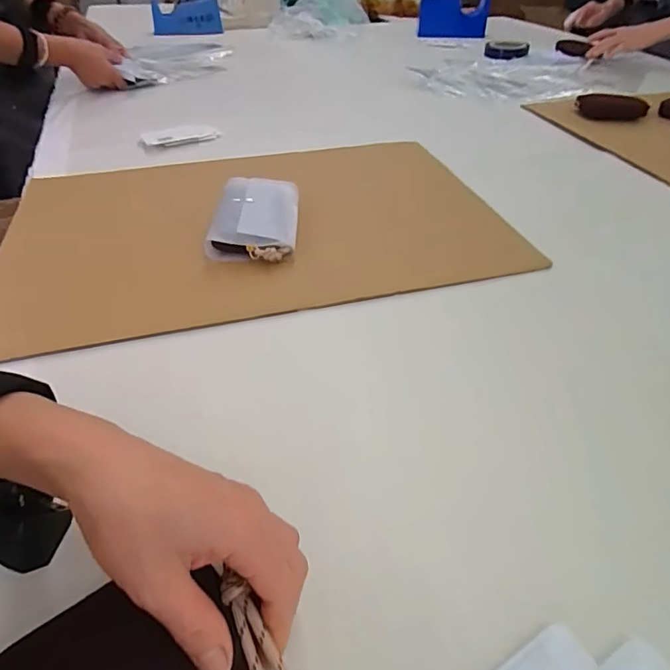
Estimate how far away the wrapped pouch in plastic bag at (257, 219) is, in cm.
54.9
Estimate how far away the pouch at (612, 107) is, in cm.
85.9
